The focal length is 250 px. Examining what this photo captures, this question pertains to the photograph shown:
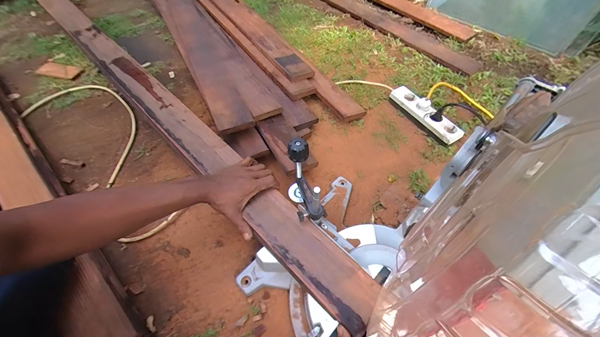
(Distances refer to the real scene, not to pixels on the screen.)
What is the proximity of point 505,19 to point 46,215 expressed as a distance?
1.552m

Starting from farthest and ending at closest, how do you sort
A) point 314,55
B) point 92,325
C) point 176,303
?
point 314,55
point 176,303
point 92,325

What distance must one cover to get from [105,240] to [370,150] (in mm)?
627

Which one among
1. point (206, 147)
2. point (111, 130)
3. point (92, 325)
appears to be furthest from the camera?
point (111, 130)

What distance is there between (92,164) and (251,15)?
2.857 feet

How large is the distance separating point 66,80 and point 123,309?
3.015 feet

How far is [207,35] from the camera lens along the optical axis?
0.888 meters

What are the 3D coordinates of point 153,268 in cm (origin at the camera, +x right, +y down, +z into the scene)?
(-31.4, 21.5, 54.5)

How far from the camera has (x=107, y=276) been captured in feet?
1.623

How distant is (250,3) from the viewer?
1.228 m

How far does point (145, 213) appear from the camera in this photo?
15.62 inches

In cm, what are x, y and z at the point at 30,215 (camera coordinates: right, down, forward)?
(-32.9, 5.8, 31.0)

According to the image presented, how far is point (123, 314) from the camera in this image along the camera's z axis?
0.440m

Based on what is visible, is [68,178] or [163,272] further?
[68,178]

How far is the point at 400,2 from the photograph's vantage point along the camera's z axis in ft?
3.888

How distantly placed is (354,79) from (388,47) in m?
0.271

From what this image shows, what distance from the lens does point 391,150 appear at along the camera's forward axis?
2.381ft

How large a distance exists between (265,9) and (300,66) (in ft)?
2.015

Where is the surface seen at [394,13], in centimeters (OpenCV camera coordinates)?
(43.0, -71.0, 115.7)

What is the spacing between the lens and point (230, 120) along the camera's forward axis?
0.638 meters

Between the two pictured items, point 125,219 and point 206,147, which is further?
point 206,147

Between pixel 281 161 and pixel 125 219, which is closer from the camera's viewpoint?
pixel 125 219

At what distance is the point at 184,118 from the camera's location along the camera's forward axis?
0.644 meters
